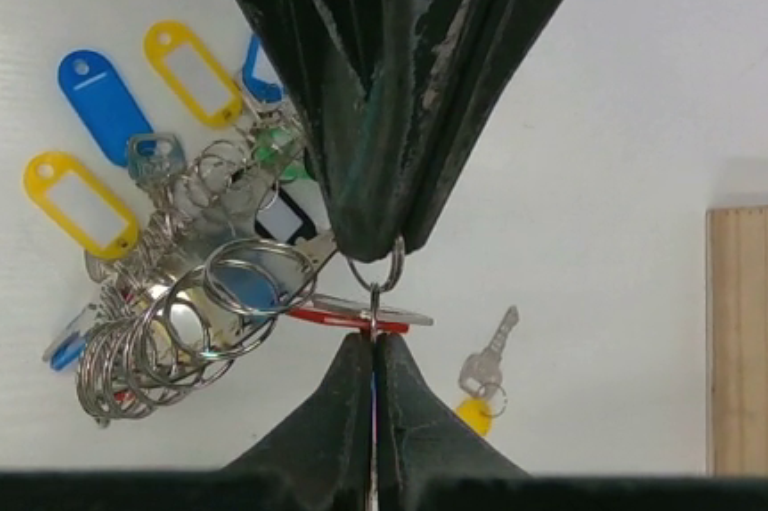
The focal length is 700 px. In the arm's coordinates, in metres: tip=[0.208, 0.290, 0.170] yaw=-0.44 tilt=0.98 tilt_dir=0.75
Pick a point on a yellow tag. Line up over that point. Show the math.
Yellow tag: at (61, 186)
Going straight down, the gripper lands at: (186, 305)
Error right in the image ~ -0.048 m
Error up in the image ~ 0.047 m
Image right, in the arm's axes = (cos(yaw), sin(yaw)) = (cos(-0.44), sin(-0.44)) = (0.905, -0.426)
Image up, in the arm's axes = (-sin(yaw), cos(yaw)) = (0.426, 0.905)
Move = error right * image right + error up * image up = -0.048 * (0.905, -0.426) + 0.047 * (0.426, 0.905) = (-0.023, 0.063) m
Target = tip + move = (0.208, 0.290) + (-0.023, 0.063) = (0.185, 0.353) m
Distance to move = sqrt((-0.023)**2 + 0.063**2) = 0.067 m
Lined up before moving (within 0.02 m)? 0.067 >= 0.02, so no
